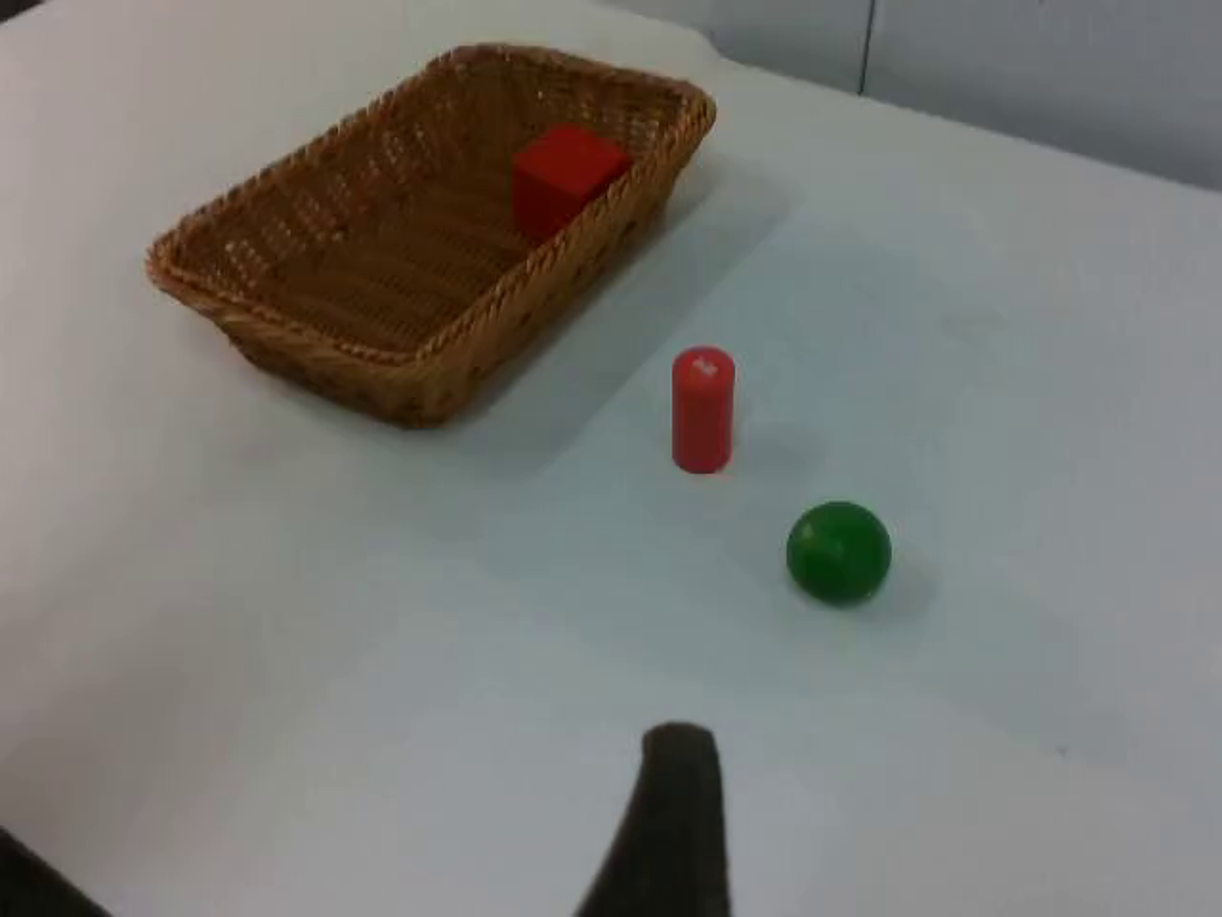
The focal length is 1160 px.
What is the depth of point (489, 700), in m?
0.480
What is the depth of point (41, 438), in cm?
59.9
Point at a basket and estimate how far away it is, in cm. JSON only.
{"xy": [287, 339], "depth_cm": 54.7}
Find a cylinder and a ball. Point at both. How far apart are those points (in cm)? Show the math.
Cylinder: pixel (701, 407), depth ≈ 52.8 cm
Ball: pixel (837, 551), depth ≈ 48.3 cm
Difference across the image ≈ 8.2 cm
Depth difference = 52.8 - 48.3 = 4.5 cm
Total distance = √(difference across the image² + depth difference²) = √(8.2² + 4.5²) = 9.4 cm
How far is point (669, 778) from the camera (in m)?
0.102
